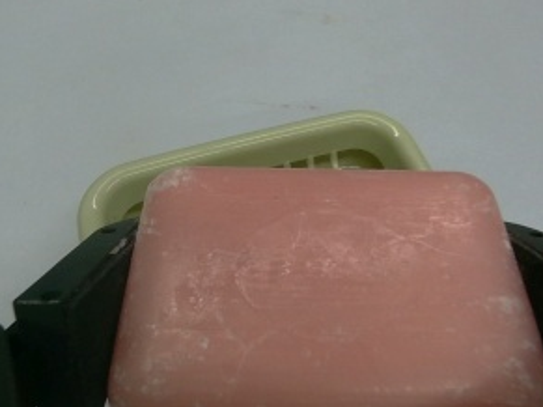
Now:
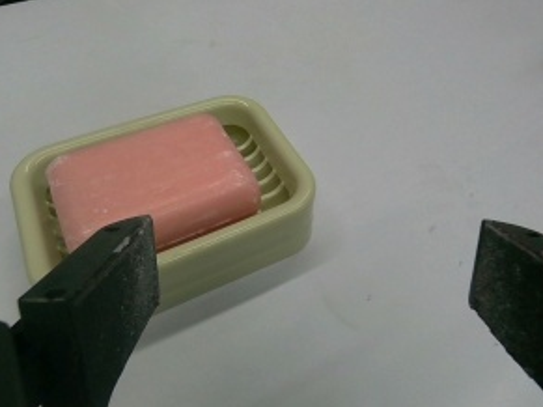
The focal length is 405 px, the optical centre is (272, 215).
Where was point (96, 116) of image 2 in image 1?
[180, 108]
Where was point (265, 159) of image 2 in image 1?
hidden
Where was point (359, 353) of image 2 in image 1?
out of view
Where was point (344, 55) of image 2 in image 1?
[494, 48]
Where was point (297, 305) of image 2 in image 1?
out of view
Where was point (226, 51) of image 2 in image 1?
[343, 30]
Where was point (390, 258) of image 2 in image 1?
out of view
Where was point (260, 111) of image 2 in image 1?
[406, 138]
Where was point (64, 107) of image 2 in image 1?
[143, 91]
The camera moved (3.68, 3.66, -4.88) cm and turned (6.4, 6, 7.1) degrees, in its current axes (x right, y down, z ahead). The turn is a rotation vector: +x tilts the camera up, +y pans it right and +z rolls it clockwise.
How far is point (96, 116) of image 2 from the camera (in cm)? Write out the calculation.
Same point in image 1: (180, 108)
Lens distortion: small
Without the rotation = (180, 108) rotated by (-6.4, -6, -7.1) degrees = (127, 167)
Disparity in y = 167 - 116 = 51 px
Pixels from centre = 167 - 215 = -48 px
Depth = (focal length * move down - pixels from centre * move ahead) / disparity = (405 * 3.66 - (-48) * (-4.88)) / 51 = (1482.3 - 234.24) / 51 = 1248.06 / 51 = 24.5 cm
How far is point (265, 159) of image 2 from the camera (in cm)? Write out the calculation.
Same point in image 1: hidden, so can't triangulate
Estimated depth ~ 20.1 cm
